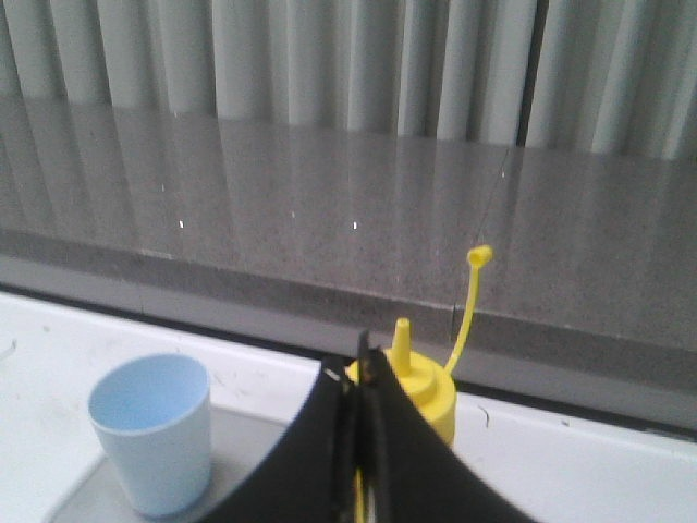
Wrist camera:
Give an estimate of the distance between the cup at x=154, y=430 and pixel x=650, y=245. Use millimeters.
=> 564 millimeters.
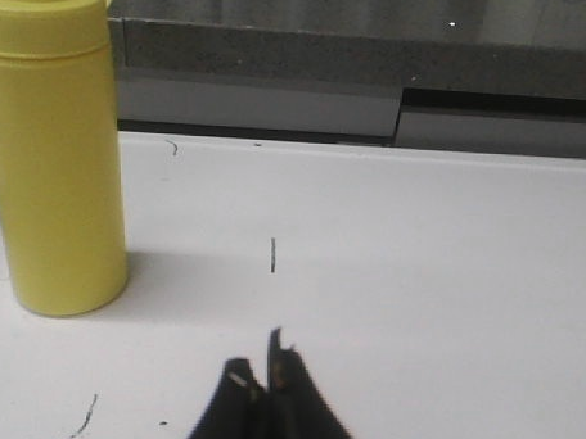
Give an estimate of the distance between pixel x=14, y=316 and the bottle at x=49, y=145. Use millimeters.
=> 107 millimeters.
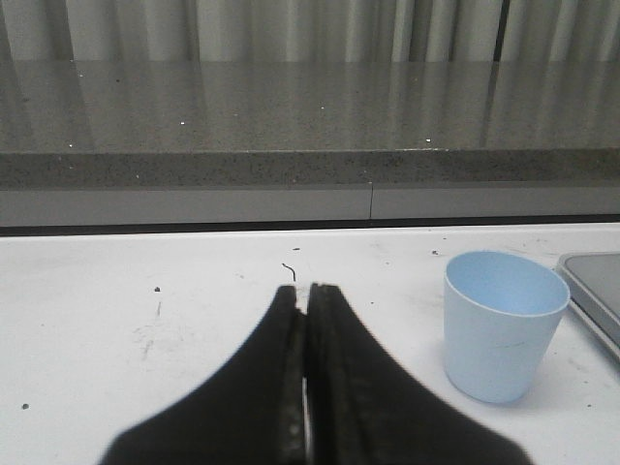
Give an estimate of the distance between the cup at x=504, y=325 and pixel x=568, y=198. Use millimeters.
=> 342 millimeters.
